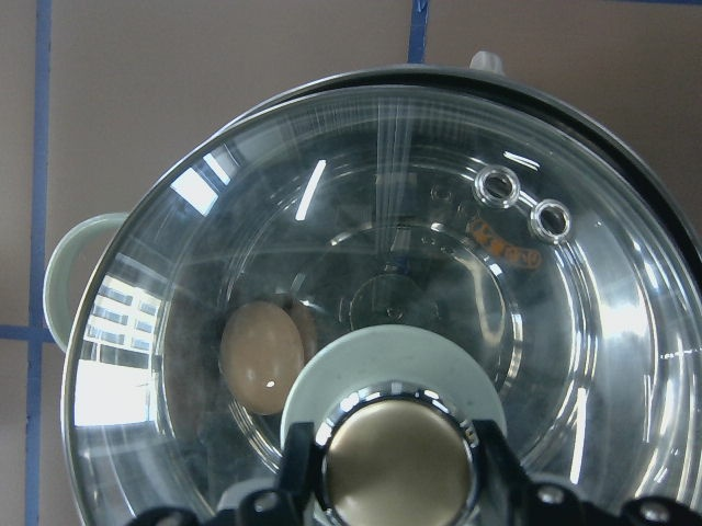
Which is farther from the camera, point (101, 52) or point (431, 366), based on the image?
point (101, 52)

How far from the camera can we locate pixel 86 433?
192 mm

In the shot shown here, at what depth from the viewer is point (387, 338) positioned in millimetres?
163

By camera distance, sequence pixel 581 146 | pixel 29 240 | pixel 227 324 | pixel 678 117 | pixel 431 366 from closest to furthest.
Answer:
pixel 431 366, pixel 581 146, pixel 227 324, pixel 678 117, pixel 29 240

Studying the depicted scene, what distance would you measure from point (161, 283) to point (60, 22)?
0.23 m

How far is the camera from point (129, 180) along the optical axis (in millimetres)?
330

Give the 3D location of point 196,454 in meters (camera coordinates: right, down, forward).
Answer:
(-0.074, 0.090, 0.234)

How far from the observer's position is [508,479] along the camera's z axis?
121mm

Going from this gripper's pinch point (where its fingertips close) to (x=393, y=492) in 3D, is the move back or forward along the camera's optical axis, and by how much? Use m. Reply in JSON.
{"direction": "back", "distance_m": 0.023}

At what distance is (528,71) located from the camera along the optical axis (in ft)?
1.02

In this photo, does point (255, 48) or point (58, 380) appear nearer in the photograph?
point (255, 48)

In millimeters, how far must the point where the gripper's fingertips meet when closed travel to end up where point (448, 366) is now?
32

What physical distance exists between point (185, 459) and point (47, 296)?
0.09 metres

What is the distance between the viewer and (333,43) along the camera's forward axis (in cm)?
31.6

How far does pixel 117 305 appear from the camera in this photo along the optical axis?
0.20 meters

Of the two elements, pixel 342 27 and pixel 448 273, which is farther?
pixel 342 27

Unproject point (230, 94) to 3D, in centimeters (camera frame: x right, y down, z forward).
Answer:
(-8.1, -10.5, 32.2)

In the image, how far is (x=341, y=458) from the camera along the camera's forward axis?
5.44 inches

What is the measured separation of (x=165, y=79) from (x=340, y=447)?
276 millimetres

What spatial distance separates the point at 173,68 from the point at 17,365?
0.23 m

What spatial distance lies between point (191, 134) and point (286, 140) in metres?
0.15

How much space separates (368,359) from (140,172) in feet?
0.79

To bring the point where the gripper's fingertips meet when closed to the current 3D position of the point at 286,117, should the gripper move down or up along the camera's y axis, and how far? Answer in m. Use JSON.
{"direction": "up", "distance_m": 0.112}

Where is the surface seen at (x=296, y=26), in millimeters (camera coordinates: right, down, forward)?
(-38, -146, 317)

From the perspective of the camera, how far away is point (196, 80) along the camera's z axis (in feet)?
1.06

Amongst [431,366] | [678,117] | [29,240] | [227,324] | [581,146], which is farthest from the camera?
[29,240]

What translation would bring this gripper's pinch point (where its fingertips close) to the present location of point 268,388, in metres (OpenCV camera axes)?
(-0.055, 0.004, 0.093)
